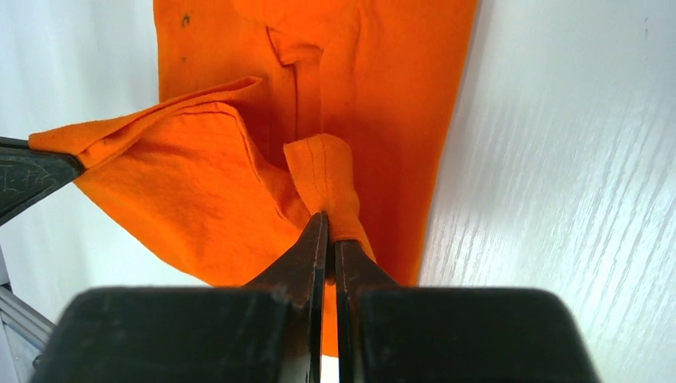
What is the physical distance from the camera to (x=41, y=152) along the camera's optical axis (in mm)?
184

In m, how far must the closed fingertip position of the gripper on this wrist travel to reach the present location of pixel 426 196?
0.067

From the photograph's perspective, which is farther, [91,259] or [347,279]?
[91,259]

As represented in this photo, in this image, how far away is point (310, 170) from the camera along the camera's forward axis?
0.517 feet

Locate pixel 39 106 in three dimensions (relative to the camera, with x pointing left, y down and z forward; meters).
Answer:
(0.331, -0.095, 0.375)

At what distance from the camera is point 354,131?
0.193 m

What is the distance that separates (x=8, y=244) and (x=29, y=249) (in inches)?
2.78

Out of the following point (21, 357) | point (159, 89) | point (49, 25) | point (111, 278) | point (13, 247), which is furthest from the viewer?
point (21, 357)

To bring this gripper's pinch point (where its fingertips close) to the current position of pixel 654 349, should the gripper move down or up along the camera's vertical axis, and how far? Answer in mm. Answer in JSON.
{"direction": "down", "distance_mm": 57}

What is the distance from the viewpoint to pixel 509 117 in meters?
0.166

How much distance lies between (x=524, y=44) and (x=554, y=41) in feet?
0.038

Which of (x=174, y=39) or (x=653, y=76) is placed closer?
(x=653, y=76)

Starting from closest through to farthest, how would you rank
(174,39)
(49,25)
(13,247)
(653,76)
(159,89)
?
(653,76) < (174,39) < (159,89) < (49,25) < (13,247)

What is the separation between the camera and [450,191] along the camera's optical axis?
0.619 ft

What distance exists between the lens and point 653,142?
0.144m

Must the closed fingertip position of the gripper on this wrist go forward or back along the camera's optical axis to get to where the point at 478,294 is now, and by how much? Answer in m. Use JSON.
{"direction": "back", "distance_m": 0.116}

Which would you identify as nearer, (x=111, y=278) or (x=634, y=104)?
(x=634, y=104)

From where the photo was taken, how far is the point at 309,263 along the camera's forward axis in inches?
3.78

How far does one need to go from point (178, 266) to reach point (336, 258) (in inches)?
6.99

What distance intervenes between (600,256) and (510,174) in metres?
0.056

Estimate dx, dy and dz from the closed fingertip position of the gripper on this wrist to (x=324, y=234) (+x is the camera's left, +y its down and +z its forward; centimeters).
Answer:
(0.2, -0.2, -2.7)

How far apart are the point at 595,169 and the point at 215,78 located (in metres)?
0.227

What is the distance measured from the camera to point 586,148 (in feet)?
0.508

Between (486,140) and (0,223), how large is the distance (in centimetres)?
26.2

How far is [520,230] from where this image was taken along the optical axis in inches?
6.95

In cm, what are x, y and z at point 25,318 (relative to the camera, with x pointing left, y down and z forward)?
(52.4, 21.0, 57.0)

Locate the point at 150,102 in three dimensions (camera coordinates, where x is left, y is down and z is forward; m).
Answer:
(0.159, -0.076, 0.287)
